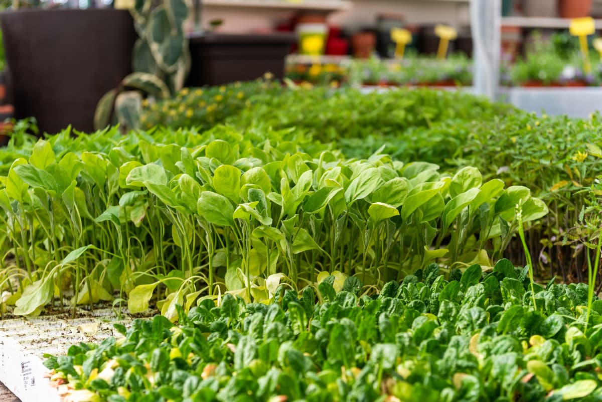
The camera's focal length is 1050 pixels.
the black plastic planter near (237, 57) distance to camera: 355 centimetres
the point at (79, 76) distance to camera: 351 centimetres
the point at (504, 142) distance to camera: 226 centimetres
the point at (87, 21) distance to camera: 346 centimetres
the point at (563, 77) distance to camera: 398 centimetres
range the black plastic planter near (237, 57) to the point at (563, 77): 128 centimetres
